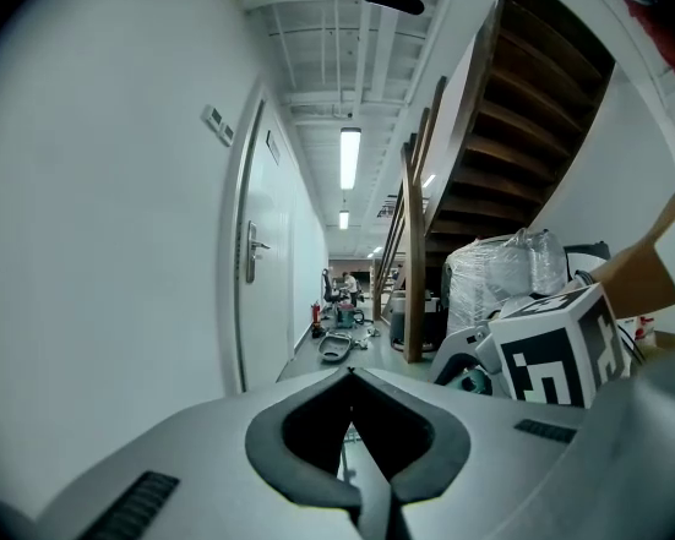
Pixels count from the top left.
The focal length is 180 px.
Q: is the point at (463, 288) further away than 0.6 m from cam
A: Yes.
Q: From the camera, how far is the point at (425, 240)? Answer in m. Digits only.
A: 1.97
Q: Which one's nearer, the point at (257, 208) or the point at (406, 318)?
A: point at (257, 208)
